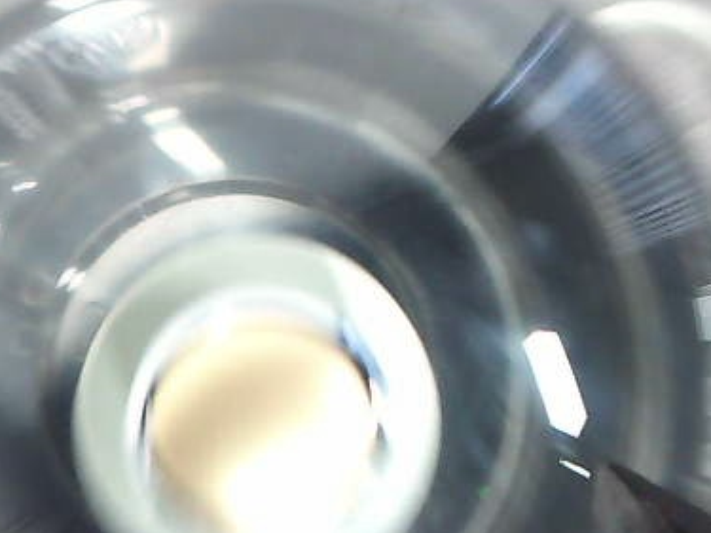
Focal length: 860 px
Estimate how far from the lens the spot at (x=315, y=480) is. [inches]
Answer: Approx. 5.6in
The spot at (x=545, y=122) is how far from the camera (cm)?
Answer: Approx. 22.5cm
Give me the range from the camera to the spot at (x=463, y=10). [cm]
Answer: Approx. 21.1cm
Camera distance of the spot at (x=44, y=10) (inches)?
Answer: Approx. 7.5in
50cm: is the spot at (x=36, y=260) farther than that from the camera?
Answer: No
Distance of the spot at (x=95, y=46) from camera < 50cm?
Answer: Yes
